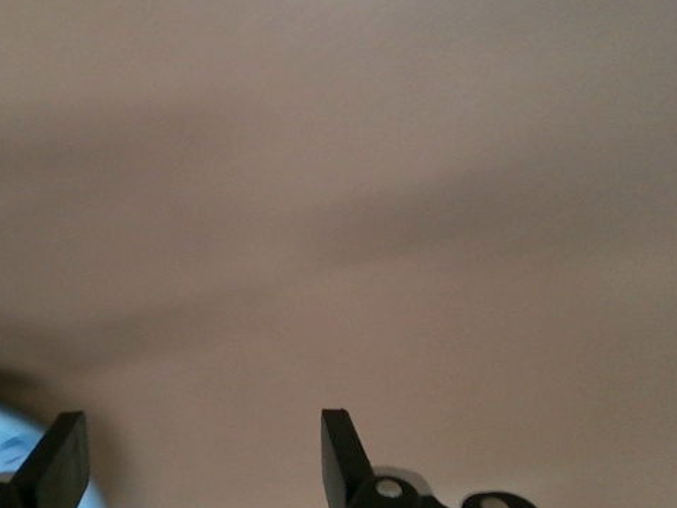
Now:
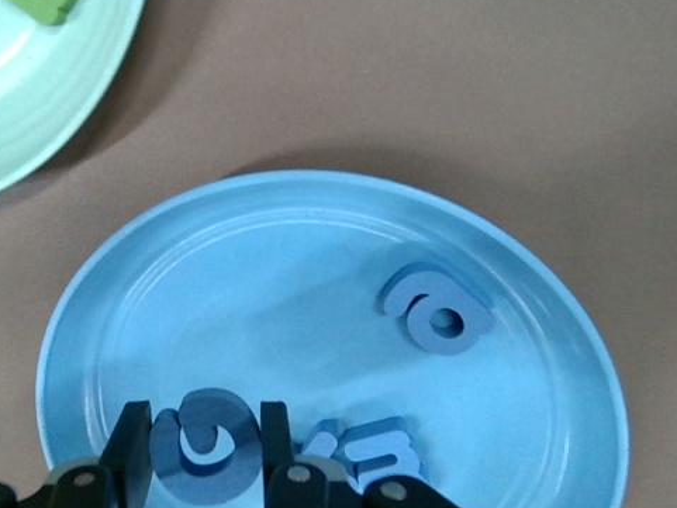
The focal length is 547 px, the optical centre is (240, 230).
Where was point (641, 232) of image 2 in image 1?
[160, 430]
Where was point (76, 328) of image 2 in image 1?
out of view
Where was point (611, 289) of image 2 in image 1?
[144, 455]
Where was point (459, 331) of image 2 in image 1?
hidden
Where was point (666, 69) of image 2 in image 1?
[175, 356]
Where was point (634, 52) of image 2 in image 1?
[161, 345]
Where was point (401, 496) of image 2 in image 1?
on the gripper
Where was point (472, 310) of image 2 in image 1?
hidden
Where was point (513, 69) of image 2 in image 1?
[99, 340]
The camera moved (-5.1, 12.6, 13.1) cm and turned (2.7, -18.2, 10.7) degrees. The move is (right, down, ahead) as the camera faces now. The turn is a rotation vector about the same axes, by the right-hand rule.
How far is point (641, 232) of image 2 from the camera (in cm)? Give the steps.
Match in image 1: (160, 430)
Lens distortion: small
Without the rotation = (160, 430) rotated by (-2.7, 18.2, -10.7) degrees = (377, 458)
Shift in x = 377 − 641 = -264 px
Pixels from centre = 377 − 240 = 137 px
Depth = (focal length × move right − pixels from centre × move ahead) ÷ shift = (547 × (-5.1) − 137 × 13.1) ÷ (-264) = (-2789.7 − 1794.7) ÷ (-264) = -4584.4 ÷ (-264) = 17.4 cm
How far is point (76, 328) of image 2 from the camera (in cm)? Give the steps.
Match in image 1: out of view, so can't triangulate
Estimated depth ≈ 19.6 cm
